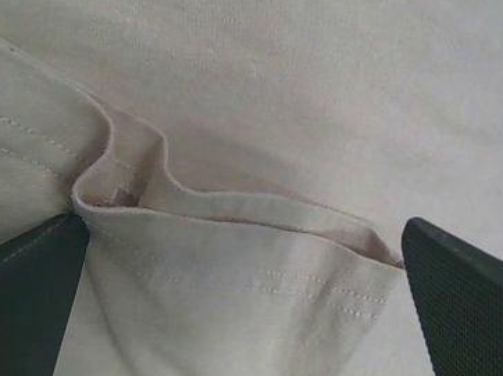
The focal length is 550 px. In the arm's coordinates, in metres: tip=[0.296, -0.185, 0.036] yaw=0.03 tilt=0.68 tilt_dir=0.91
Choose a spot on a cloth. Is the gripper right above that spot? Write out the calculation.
Cloth: pixel (385, 27)
Where the gripper would land: (209, 202)
Gap right in the picture ~ 0.063 m
Gap up in the picture ~ 0.049 m
Picture right, in the arm's axes = (cos(yaw), sin(yaw)) = (cos(0.03), sin(0.03)) = (1.000, 0.030)
Picture up, in the arm's axes = (-sin(yaw), cos(yaw)) = (-0.030, 1.000)
Move = gap right * picture right + gap up * picture up = 0.063 * (1.000, 0.030) + 0.049 * (-0.030, 1.000) = (0.062, 0.051) m
New position = tip + move = (0.296, -0.185) + (0.062, 0.051) = (0.358, -0.134) m
Length of the move = sqrt(0.062**2 + 0.051**2) = 0.080 m
Lined up (within 0.02 m)? 0.080 >= 0.02, so no
